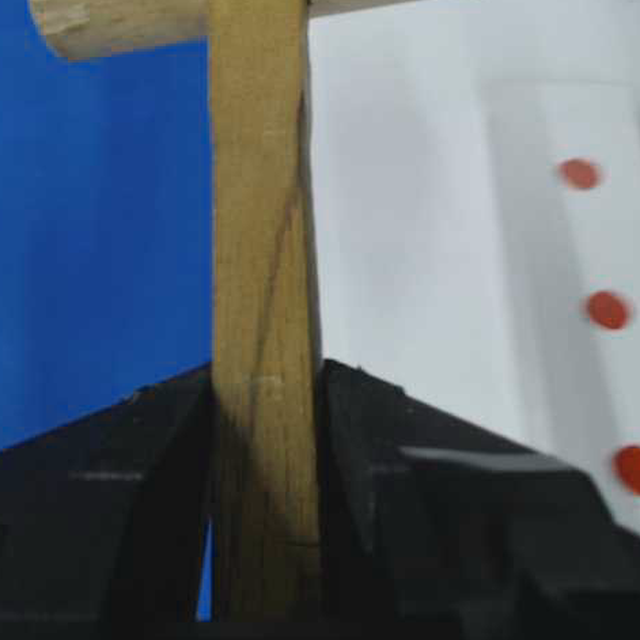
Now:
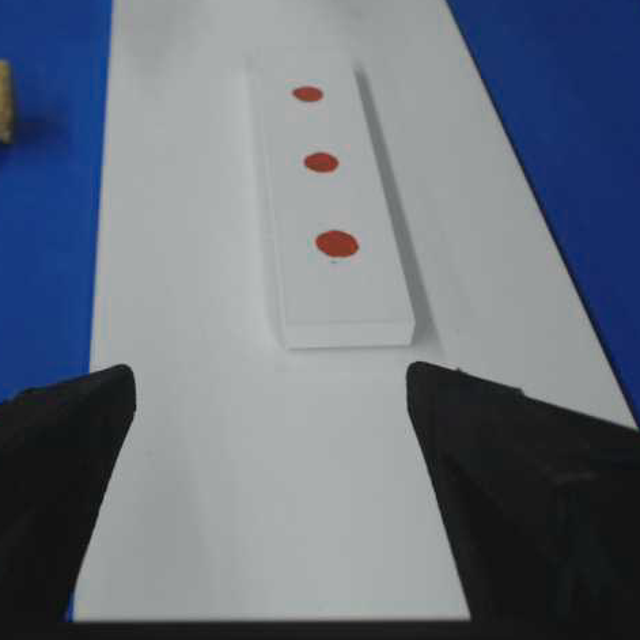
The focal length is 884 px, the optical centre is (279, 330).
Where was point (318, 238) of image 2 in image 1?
[617, 456]
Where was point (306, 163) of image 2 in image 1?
[587, 312]
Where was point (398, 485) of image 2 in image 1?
out of view
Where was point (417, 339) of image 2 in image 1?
out of view
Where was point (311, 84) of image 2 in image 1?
[584, 157]
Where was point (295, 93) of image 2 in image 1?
[562, 171]
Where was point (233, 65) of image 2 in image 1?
[463, 100]
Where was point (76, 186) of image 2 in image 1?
hidden
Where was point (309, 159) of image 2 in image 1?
[591, 307]
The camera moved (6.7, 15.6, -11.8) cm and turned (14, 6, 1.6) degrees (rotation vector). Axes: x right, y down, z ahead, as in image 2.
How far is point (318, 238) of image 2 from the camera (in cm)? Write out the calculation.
Match in image 1: (617, 456)
Lens distortion: small
With the camera's turn undone = (617, 456) rotated by (-14, -6, -1.6) degrees = (539, 672)
Parallax in y = 672 - 238 = 434 px
Pixels from centre = 672 - 330 = 342 px
Depth = (focal length * move down - pixels from centre * move ahead) / parallax = (884 * 15.6 - 342 * (-11.8)) / 434 = (13790.4 - (-4035.6)) / 434 = 17826 / 434 = 41.1 cm
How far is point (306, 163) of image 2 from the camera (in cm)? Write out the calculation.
Match in image 1: (587, 312)
Lens distortion: small
With the camera's turn undone = (587, 312) rotated by (-14, -6, -1.6) degrees = (494, 521)
Parallax in y = 521 - 163 = 358 px
Pixels from centre = 521 - 330 = 191 px
Depth = (focal length * move down - pixels from centre * move ahead) / parallax = (884 * 15.6 - 191 * (-11.8)) / 358 = (13790.4 - (-2253.8)) / 358 = 16044.2 / 358 = 44.8 cm
